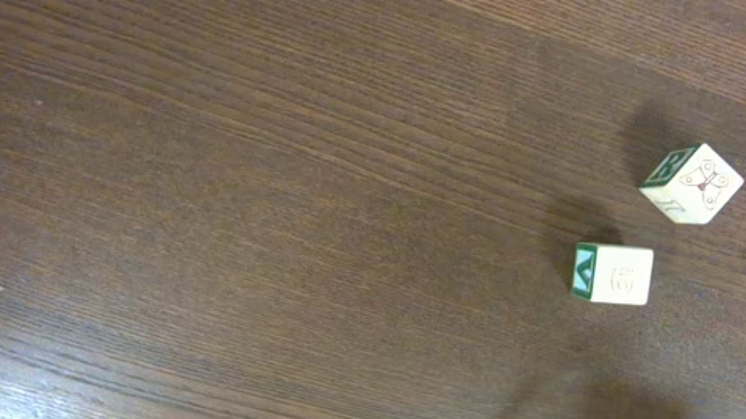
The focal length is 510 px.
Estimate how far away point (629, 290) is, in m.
0.270
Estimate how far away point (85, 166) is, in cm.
28.4
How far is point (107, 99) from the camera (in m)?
0.280
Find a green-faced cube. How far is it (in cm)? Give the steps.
Location: (612, 271)
Endpoints: (609, 303), (615, 245)
Span in the image = sqrt((615 - 609)**2 + (303 - 245)**2) = 58 px
Actual span ~ 3.1 cm
Distance from the camera = focal length * actual span / span in the image = 510 * 3.1 / 58 = 27.3 cm
